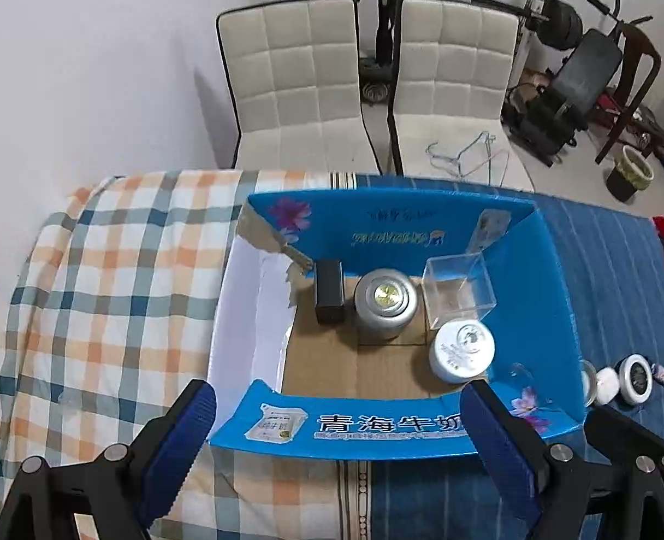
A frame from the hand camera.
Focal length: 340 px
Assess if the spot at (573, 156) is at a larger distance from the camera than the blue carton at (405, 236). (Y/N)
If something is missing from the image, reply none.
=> Y
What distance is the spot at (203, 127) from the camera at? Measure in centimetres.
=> 104.0
